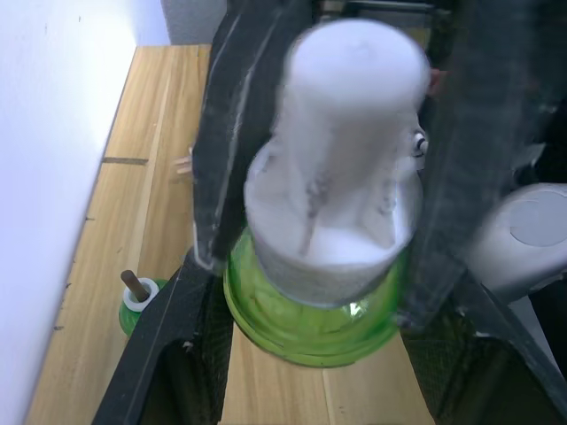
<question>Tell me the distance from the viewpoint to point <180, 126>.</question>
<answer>418 millimetres</answer>
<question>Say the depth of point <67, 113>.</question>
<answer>314 millimetres</answer>
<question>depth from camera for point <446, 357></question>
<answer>64 millimetres</answer>
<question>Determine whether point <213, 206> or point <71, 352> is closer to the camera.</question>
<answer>point <213, 206></answer>
